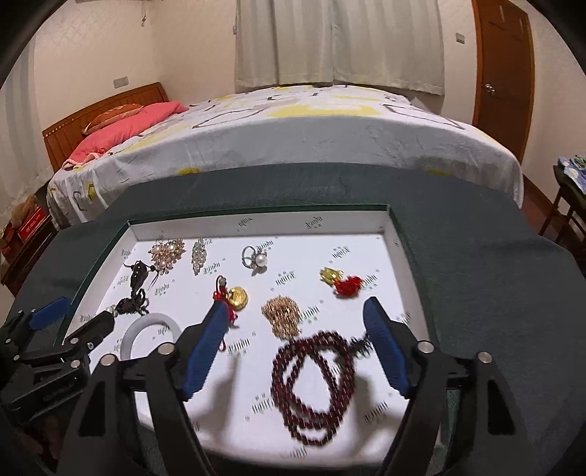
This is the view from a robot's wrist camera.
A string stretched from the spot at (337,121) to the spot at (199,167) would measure 33 cm.
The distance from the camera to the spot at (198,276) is 21 cm.
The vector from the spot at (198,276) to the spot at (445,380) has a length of 21 cm.
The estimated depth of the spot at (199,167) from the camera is 48 cm.
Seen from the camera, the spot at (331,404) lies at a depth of 11 cm.
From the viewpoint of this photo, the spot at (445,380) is 5 cm away.
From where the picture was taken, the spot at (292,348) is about 14 cm away.
